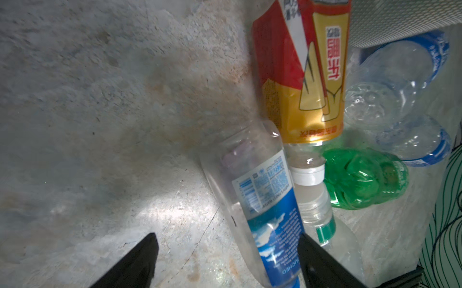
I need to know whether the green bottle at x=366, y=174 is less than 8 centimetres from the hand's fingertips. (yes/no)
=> no
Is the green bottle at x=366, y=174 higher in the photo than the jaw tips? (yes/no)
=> yes
